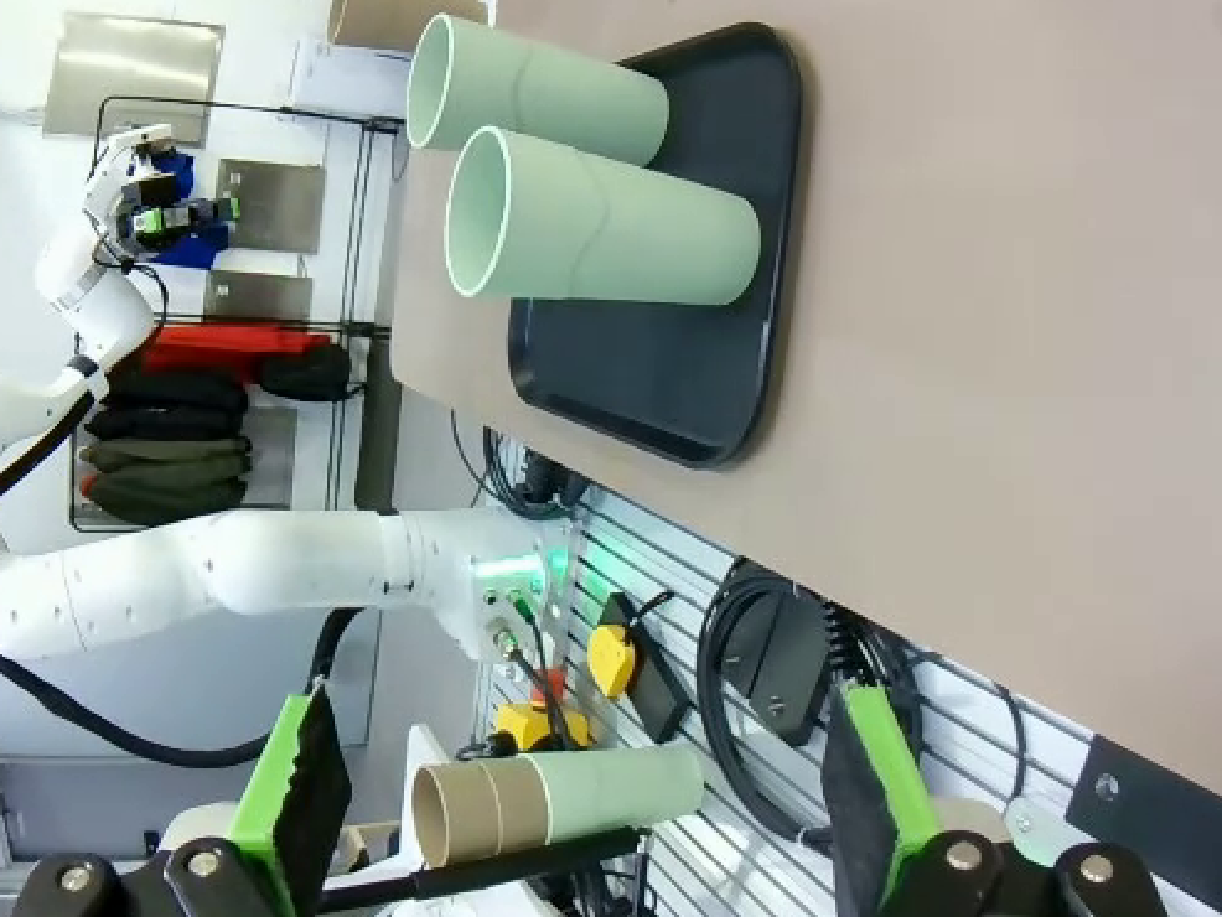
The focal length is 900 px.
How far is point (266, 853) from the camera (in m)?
0.101
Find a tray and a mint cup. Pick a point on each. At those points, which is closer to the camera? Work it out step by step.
Tray: at (660, 375), depth: about 57.8 cm
Mint cup: at (549, 219), depth: about 41.6 cm
Depths: 41.6 < 57.8
Answer: mint cup
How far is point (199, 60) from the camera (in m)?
3.744
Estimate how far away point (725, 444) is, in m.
0.509
